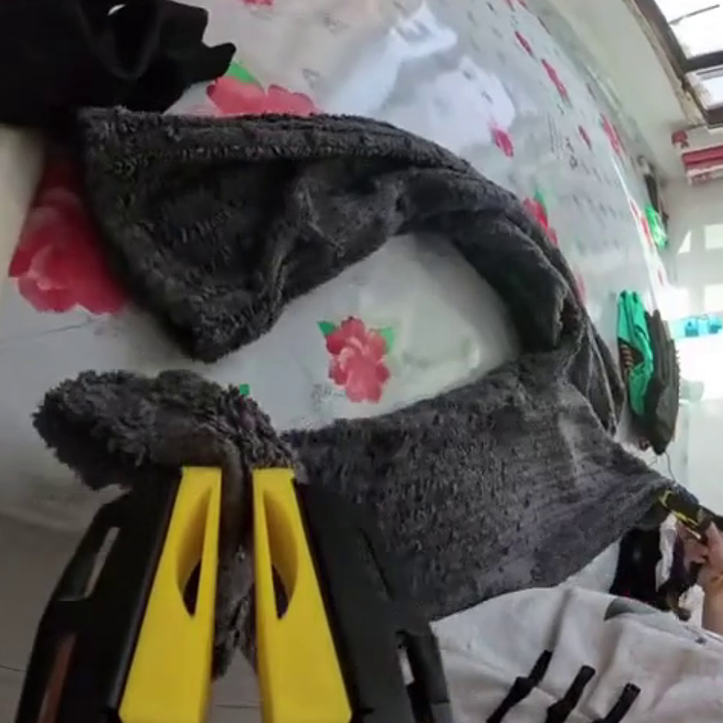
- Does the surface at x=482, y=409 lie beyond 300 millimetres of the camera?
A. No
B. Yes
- B
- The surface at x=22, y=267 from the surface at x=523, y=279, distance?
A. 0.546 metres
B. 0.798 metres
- A
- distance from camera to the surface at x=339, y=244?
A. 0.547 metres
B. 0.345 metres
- B
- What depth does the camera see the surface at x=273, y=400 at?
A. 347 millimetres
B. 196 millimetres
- A
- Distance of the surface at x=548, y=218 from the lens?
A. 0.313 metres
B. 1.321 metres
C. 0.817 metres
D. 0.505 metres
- C
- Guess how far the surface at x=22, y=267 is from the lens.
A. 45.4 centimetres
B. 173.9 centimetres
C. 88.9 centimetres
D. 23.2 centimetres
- D
